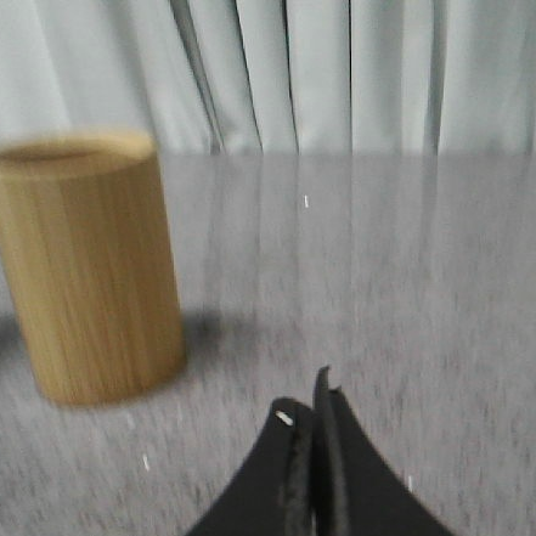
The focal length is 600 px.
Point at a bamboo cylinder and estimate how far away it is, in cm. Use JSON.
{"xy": [77, 203], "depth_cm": 25.9}
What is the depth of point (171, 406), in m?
0.307
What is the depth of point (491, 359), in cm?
33.5
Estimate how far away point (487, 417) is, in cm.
29.1
